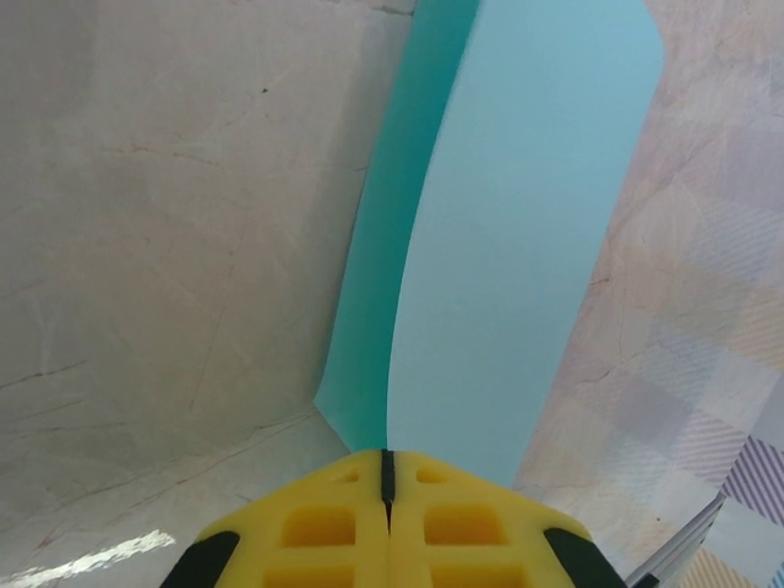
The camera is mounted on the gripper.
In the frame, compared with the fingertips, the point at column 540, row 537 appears lower.
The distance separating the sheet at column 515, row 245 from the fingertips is 6.1 cm.
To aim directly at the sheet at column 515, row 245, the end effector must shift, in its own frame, up.
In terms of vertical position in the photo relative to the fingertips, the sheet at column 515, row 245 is further up.
